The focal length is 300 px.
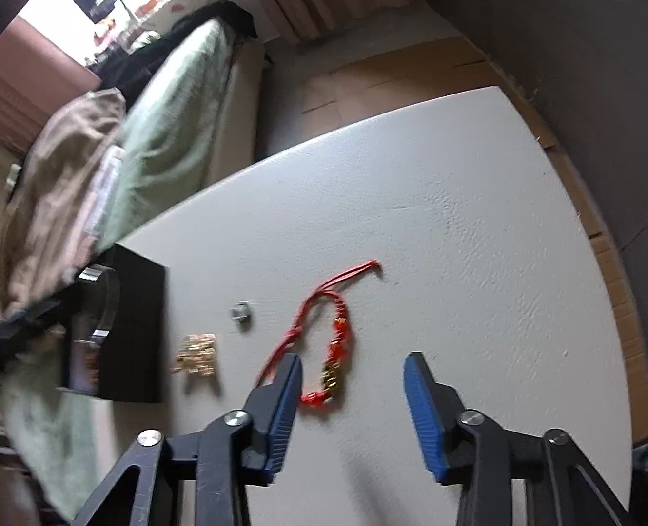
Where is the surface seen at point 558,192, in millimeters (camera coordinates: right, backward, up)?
(122, -120, 41)

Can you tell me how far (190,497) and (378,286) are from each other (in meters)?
0.199

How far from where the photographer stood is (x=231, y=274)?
0.200 meters

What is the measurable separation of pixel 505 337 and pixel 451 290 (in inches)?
1.36

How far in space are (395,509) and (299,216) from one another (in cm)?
17.8

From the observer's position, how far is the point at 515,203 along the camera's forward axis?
0.131 m

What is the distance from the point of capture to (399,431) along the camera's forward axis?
12.0 centimetres

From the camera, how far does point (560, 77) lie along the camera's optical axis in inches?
16.35

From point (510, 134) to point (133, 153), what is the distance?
56.5 cm

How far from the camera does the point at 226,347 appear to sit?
180mm

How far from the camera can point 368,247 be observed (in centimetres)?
16.1

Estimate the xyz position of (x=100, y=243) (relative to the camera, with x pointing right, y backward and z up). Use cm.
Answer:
(-33.6, -35.9, 3.7)

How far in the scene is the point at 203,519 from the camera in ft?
0.129

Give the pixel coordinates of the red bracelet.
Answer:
(334, 340)

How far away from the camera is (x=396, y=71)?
87.9 centimetres

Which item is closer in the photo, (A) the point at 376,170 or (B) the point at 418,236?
(B) the point at 418,236

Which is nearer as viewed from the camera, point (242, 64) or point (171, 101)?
point (171, 101)

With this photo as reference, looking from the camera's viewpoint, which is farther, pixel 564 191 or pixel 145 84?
pixel 145 84

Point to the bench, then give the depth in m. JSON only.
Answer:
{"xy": [444, 223], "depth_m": 0.146}
